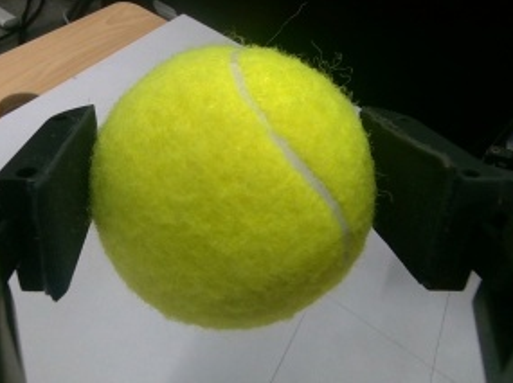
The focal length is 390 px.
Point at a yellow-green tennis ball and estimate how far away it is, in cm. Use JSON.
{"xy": [234, 189], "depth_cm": 7.7}
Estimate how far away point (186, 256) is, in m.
0.08
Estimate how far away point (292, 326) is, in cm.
27.4
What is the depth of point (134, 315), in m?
0.26
